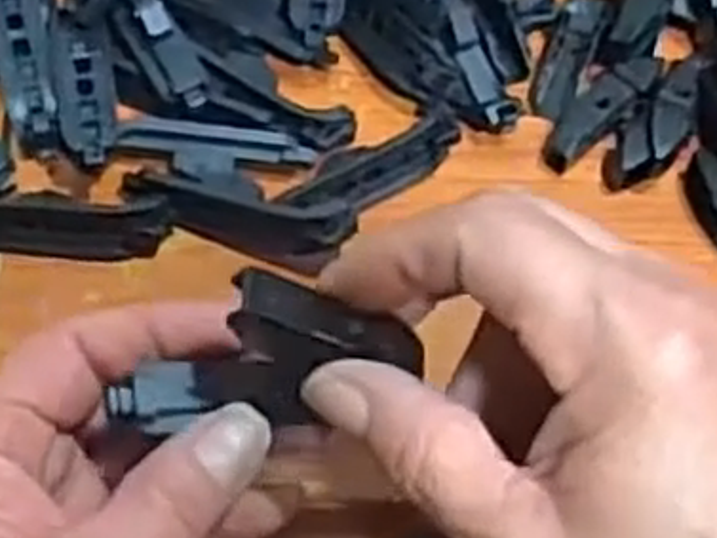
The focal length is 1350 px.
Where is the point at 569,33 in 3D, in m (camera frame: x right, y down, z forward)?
(0.073, -0.082, 0.476)

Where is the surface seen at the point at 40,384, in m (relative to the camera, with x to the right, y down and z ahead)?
(-0.074, 0.027, 0.313)

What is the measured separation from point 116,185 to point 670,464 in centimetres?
24.1

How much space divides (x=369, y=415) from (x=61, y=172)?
192 millimetres

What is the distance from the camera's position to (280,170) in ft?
1.437

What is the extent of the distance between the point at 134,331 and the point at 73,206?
115 mm

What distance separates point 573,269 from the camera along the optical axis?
0.269 m

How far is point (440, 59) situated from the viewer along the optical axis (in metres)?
0.455

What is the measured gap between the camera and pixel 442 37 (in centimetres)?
45.6

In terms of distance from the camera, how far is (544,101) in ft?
1.529

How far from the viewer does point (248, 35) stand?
0.456 metres

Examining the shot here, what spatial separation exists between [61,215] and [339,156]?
0.302ft

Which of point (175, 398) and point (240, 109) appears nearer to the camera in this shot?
point (175, 398)

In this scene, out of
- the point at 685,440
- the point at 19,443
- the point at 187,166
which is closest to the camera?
the point at 685,440

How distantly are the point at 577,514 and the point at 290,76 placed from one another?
0.793ft

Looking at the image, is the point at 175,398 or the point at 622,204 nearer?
the point at 175,398

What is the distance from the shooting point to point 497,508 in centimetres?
27.4

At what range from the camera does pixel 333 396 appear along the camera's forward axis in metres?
0.297

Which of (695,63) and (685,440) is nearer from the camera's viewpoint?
(685,440)

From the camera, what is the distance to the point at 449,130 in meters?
0.444

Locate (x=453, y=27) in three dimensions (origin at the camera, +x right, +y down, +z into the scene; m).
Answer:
(0.032, -0.081, 0.457)

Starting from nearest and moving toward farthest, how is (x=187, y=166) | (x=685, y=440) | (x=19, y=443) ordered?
(x=685, y=440) < (x=19, y=443) < (x=187, y=166)

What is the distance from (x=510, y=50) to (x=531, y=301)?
21.8 centimetres
